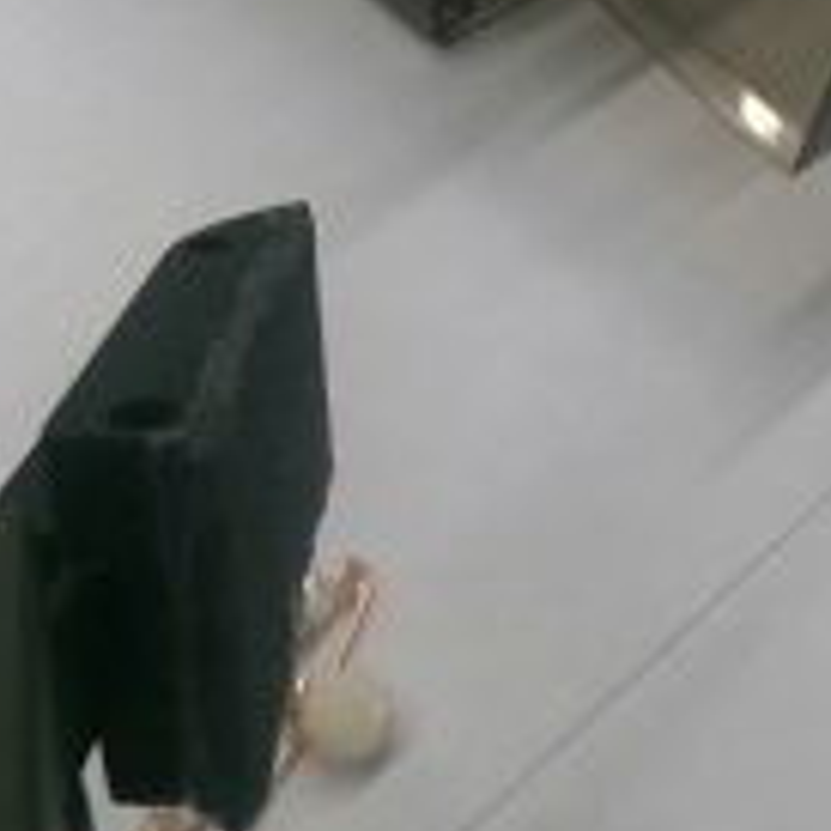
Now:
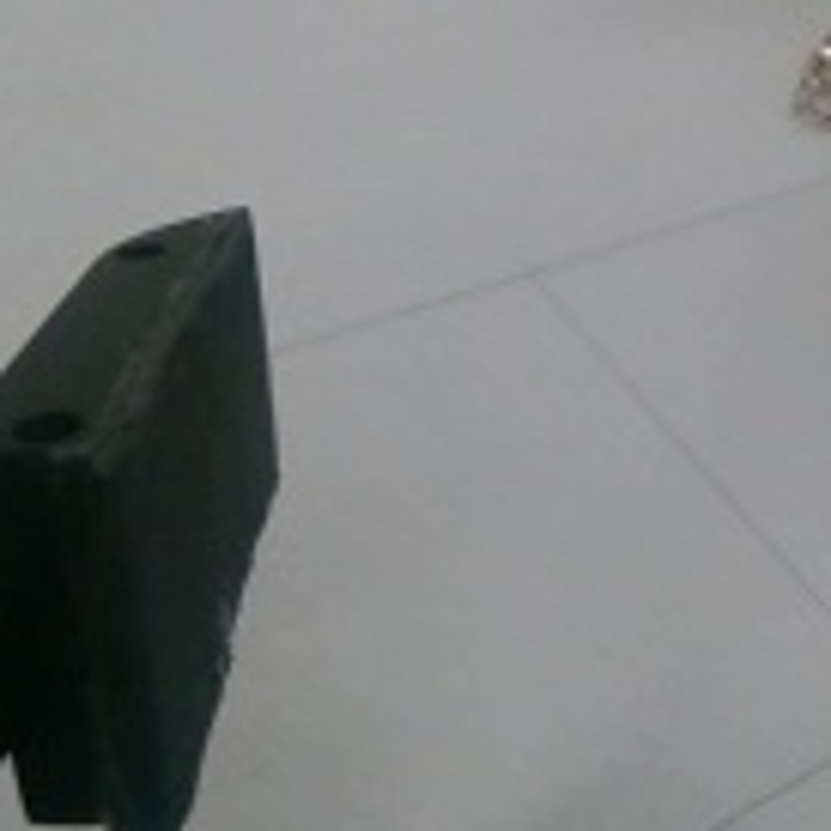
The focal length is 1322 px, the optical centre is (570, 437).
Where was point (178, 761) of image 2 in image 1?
on the gripper
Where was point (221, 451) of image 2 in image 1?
on the gripper
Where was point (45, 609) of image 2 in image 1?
on the gripper
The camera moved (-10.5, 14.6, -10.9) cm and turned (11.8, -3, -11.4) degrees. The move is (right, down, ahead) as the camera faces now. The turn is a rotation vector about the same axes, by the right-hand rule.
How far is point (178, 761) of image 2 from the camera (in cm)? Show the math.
Same point in image 1: it moves with the camera, so can't triangulate
Depth ≈ 8.9 cm
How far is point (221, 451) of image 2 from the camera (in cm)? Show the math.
Same point in image 1: it moves with the camera, so can't triangulate
Depth ≈ 10.0 cm
